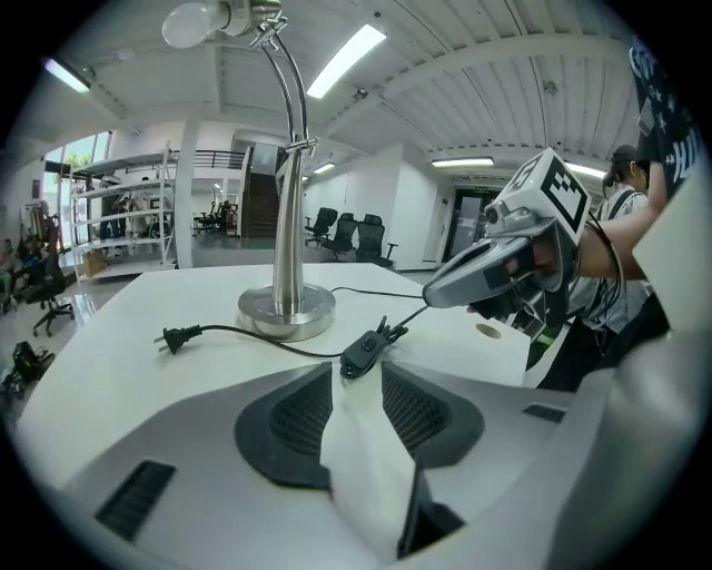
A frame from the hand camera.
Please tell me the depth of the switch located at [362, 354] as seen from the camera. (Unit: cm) 15.1
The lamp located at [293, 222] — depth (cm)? 20.8
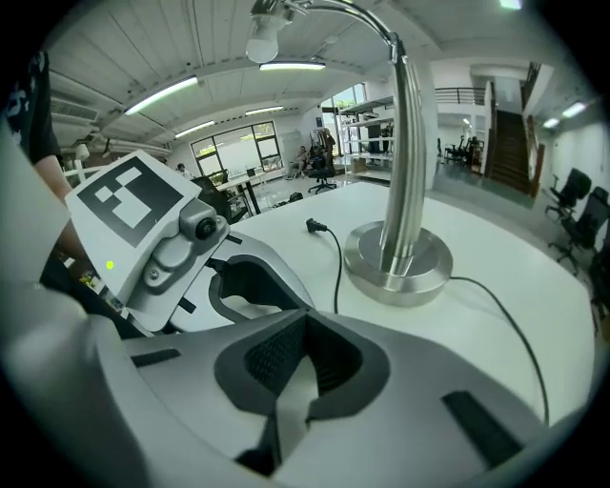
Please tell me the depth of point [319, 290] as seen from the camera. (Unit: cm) 18.1
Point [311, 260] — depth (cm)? 23.2
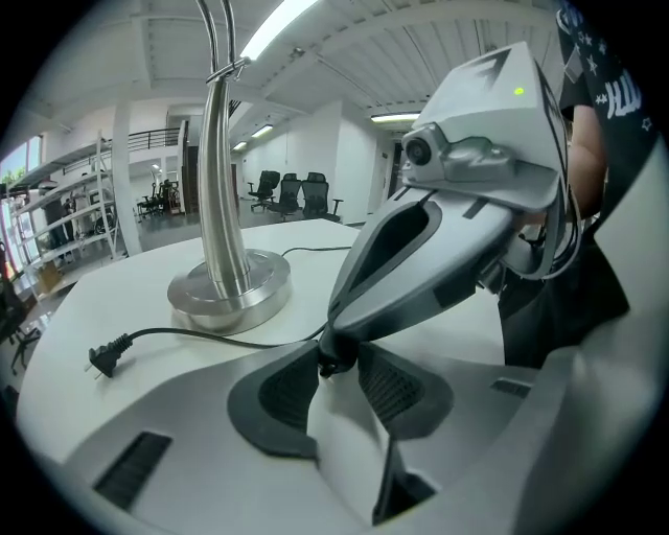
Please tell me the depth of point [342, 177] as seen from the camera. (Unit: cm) 302.8
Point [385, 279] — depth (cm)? 8.9
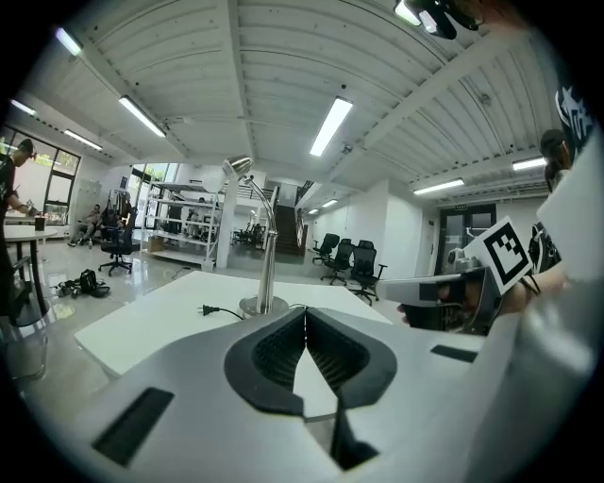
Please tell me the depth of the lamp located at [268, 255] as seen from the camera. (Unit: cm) 37.5
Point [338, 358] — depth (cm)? 7.1
